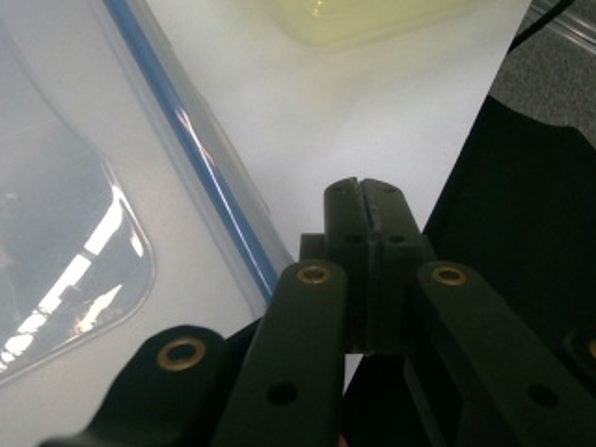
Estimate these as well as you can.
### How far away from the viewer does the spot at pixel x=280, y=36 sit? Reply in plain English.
The depth of the spot at pixel x=280, y=36 is 18.8 centimetres.

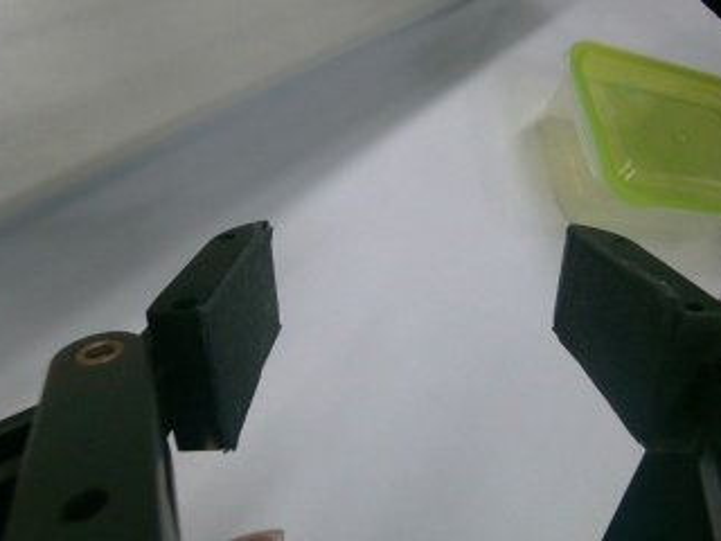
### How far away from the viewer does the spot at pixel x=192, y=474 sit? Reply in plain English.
The depth of the spot at pixel x=192, y=474 is 17.6 centimetres.

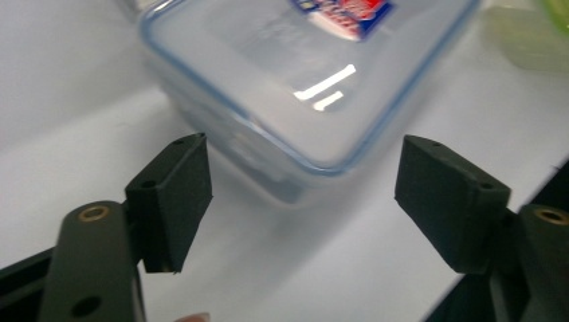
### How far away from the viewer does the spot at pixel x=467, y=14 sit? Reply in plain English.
The depth of the spot at pixel x=467, y=14 is 17.4 centimetres.

